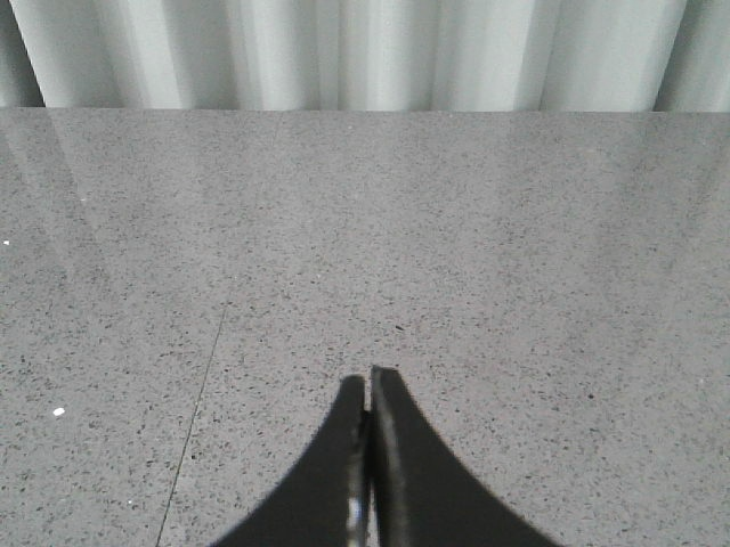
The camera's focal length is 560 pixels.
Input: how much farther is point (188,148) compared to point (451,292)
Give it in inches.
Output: That's about 6.7 inches.
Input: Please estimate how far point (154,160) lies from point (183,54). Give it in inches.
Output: ~5.4 inches
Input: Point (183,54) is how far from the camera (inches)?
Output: The camera is 24.5 inches from point (183,54).
